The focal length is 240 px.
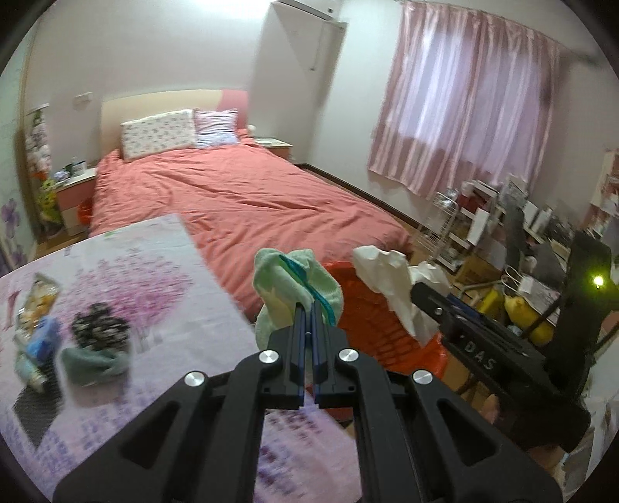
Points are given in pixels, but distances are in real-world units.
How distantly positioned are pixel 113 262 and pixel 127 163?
1547 mm

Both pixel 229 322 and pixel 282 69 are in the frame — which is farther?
pixel 282 69

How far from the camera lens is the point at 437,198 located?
1805mm

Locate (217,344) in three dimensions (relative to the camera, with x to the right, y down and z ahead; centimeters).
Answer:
(-10.7, 10.7, 25.2)

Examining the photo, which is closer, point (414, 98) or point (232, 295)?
point (232, 295)

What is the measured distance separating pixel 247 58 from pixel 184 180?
64.12 inches

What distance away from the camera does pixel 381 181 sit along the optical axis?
2469mm

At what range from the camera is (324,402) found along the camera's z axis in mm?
67

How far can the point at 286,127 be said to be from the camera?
8.481ft

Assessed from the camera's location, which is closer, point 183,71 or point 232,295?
point 232,295

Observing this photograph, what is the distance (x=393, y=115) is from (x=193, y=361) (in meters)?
2.566

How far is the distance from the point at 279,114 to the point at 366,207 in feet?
6.188

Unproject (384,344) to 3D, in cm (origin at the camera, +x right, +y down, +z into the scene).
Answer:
(16.0, 19.1, 45.5)

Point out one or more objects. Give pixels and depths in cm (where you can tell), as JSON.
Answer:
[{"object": "grey-green sock", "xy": [95, 363]}, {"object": "teal band", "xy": [298, 271]}, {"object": "orange bin", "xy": [371, 309], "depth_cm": 46.1}, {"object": "dark patterned sock", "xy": [99, 325]}, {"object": "floral cloth", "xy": [128, 278], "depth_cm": 29.1}, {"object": "black mesh mat", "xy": [35, 410]}]

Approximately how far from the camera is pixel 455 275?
169.1 cm

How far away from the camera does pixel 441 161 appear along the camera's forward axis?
1.843 m

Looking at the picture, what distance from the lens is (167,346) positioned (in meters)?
0.232

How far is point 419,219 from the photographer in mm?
2256
